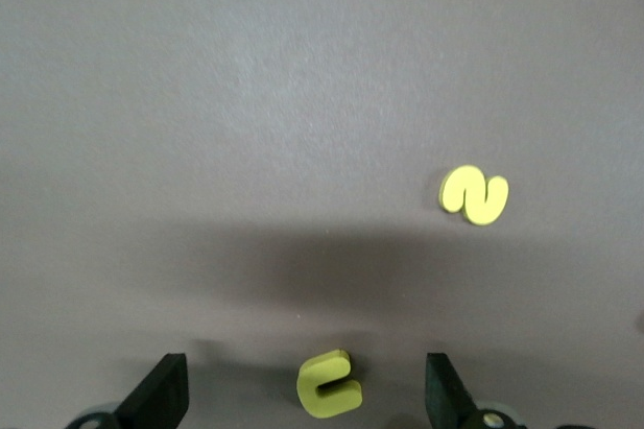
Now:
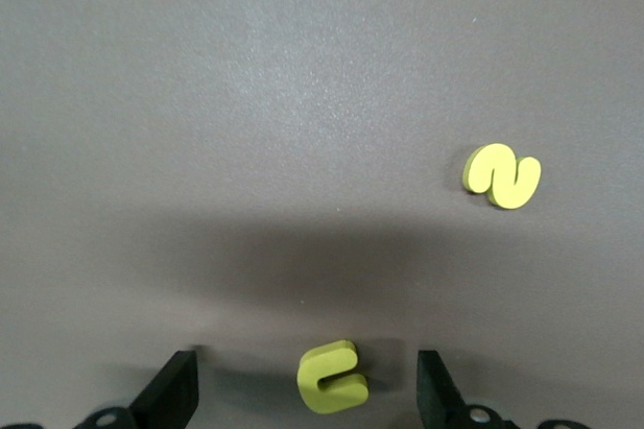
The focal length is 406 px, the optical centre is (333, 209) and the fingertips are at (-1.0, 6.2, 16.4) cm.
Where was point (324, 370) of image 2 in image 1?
[321, 378]
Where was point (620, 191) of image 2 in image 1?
[584, 203]
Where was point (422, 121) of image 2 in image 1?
[399, 148]
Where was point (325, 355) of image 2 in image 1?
[321, 364]
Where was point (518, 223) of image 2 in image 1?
[492, 237]
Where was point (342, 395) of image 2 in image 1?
[338, 400]
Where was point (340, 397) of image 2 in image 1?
[336, 402]
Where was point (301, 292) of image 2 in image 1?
[297, 302]
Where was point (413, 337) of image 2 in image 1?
[403, 343]
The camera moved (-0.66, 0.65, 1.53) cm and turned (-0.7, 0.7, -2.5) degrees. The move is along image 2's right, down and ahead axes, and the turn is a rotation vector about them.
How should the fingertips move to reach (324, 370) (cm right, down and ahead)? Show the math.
Match in image 1: (321, 378)
Lens distortion: small
Without the rotation = (321, 378) rotated by (0.7, -0.7, 2.5) degrees = (309, 372)
Disparity in x = 309 − 324 = -15 px
Pixels from centre = 309 − 333 = -24 px
Depth = (focal length × move right − pixels from centre × move ahead) / disparity = (406 × (-0.66) − (-24) × 1.53) / (-15) = (-267.96 − (-36.72)) / (-15) = -231.24 / (-15) = 15.4 cm
Right of the camera = (x − centre x) × depth / focal length = (324 − 333) × 15.4 / 406 = -0.3 cm
Down from the camera = (y − centre y) × depth / focal length = (370 − 209) × 15.4 / 406 = 6.1 cm
From the fingertips = (right, down, depth) − fingertips = (-0.3, 6.1, 15.4) − (-1.0, 6.2, 16.4) = (0.7, -0.1, -1.0) cm
Between the fingers? yes
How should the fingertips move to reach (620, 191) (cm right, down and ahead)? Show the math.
Match in image 1: (584, 203)
Lens distortion: small
Without the rotation = (584, 203) rotated by (0.7, -0.7, 2.5) degrees = (577, 209)
Disparity in x = 577 − 620 = -43 px
Pixels from centre = 577 − 333 = 244 px
Depth = (focal length × move right − pixels from centre × move ahead) / disparity = (406 × (-0.66) − 244 × 1.53) / (-43) = (-267.96 − 373.32) / (-43) = -641.28 / (-43) = 14.9 cm
Right of the camera ≈ 10.7 cm
Down from the camera ≈ -0.7 cm
From the fingertips = (right, down, depth) − fingertips = (10.7, -0.7, 14.9) − (-1.0, 6.2, 16.4) = (11.7, -6.9, -1.5) cm
Between the fingers? no
